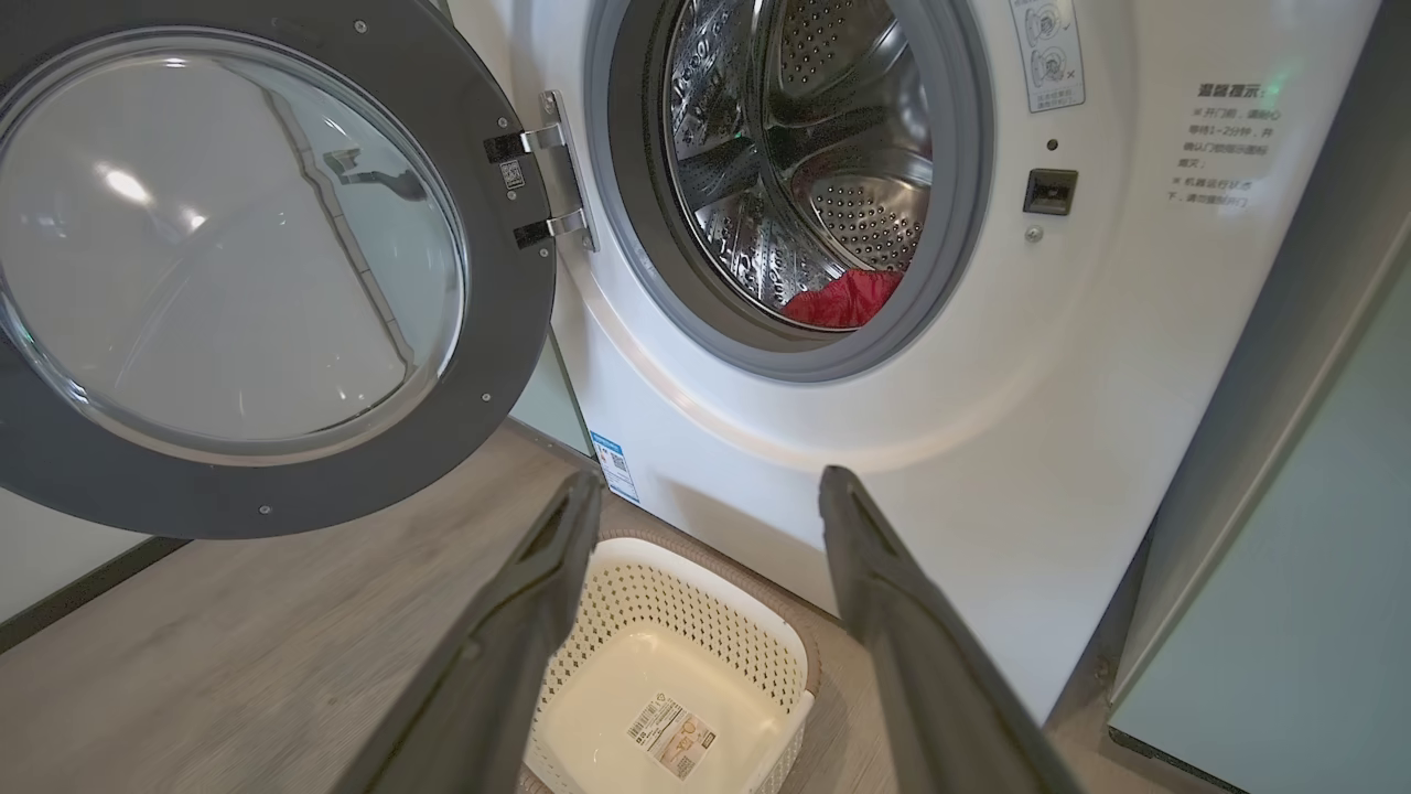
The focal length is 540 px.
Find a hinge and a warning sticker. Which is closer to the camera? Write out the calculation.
Hinge: pixel (546, 141), depth ~ 46.8 cm
Warning sticker: pixel (668, 731), depth ~ 53.6 cm
Comparison: 46.8 < 53.6
Closer to the camera: hinge
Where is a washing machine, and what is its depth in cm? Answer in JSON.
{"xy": [321, 183], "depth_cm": 38.4}
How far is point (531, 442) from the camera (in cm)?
103.0
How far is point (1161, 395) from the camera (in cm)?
27.2
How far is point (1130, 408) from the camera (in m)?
0.28
